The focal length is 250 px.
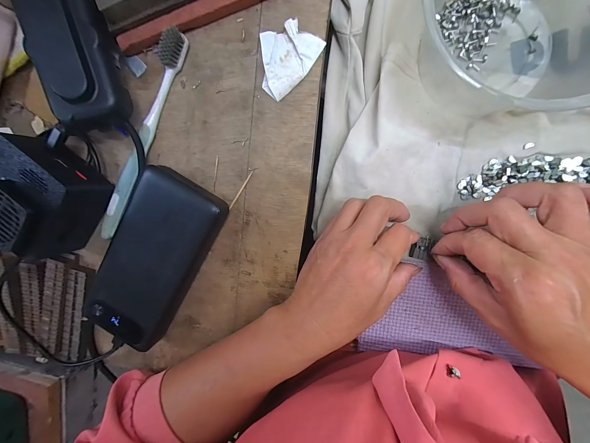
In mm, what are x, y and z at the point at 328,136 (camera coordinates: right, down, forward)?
(31, -80, 234)

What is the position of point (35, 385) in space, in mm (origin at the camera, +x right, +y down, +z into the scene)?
(-329, 208, 318)

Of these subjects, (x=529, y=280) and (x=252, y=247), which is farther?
(x=252, y=247)

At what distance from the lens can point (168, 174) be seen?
202 mm

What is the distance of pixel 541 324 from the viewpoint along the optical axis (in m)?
0.138

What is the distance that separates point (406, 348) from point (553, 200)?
0.578ft

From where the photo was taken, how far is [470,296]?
182 millimetres

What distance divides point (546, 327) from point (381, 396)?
10.2 cm

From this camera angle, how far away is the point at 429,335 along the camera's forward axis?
0.799 ft

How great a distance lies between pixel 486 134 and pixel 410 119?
6.7 centimetres

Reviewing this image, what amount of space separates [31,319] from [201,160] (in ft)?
0.791

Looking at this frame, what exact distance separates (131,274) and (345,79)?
254 millimetres

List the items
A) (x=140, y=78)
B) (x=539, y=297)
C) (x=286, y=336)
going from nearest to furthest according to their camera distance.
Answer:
1. (x=539, y=297)
2. (x=286, y=336)
3. (x=140, y=78)

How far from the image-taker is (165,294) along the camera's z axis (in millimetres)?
213

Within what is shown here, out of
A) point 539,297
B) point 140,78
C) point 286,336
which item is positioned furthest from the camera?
point 140,78

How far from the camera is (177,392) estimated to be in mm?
201

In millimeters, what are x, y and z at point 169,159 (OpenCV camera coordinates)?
(-110, -54, 220)

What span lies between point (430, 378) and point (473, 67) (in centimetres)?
25.7

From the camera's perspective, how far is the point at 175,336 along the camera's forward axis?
246 millimetres

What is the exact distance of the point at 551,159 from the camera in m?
0.205

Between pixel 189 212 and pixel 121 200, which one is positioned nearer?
pixel 189 212

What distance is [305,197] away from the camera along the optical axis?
21.0 cm
